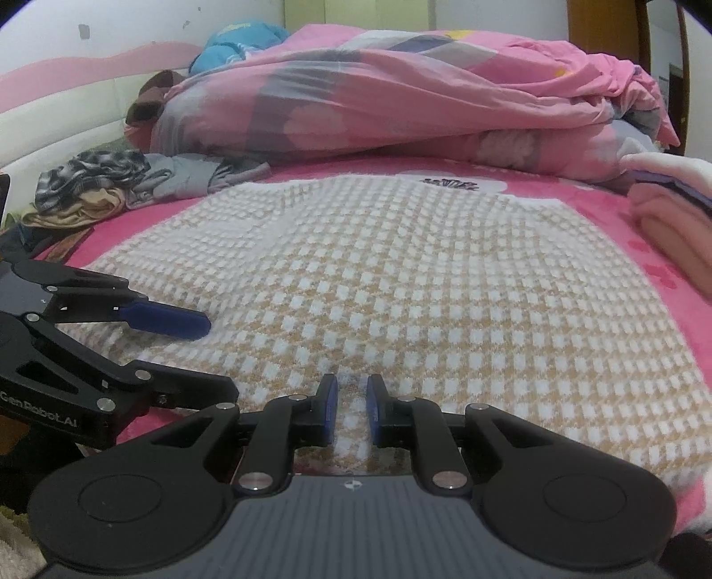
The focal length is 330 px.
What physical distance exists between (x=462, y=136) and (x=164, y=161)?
61.1cm

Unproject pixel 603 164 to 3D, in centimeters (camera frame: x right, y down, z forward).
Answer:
(51.8, -29.9, 50.1)

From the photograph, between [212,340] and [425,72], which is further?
[425,72]

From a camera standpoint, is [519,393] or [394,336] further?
[394,336]

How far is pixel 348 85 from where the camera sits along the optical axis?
18.44 inches

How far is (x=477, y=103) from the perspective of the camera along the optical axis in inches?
17.55

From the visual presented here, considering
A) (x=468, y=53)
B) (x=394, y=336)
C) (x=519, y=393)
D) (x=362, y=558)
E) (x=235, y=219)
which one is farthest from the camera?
(x=468, y=53)

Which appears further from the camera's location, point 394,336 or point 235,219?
point 235,219

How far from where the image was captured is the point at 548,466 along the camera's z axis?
0.053 meters

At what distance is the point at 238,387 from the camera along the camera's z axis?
5.78 inches

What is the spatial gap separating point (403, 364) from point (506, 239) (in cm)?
13.0

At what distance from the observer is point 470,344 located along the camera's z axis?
0.155 m

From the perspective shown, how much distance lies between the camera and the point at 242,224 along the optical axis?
0.968 ft

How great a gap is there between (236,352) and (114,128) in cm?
120.2

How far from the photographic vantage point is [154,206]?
1.618 feet

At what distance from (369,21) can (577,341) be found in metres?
2.161

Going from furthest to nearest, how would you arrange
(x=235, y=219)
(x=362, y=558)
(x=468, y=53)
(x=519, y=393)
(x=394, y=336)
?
(x=468, y=53) → (x=235, y=219) → (x=394, y=336) → (x=519, y=393) → (x=362, y=558)

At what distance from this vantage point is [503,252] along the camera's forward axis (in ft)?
0.676

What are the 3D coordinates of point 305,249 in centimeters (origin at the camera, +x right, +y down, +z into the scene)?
(-3.1, -3.9, 21.8)

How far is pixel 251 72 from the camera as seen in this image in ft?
1.652

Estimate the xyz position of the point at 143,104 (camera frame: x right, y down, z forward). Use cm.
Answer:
(-49.9, -48.8, 57.6)

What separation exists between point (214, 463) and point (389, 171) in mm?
573

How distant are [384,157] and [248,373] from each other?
0.597 meters
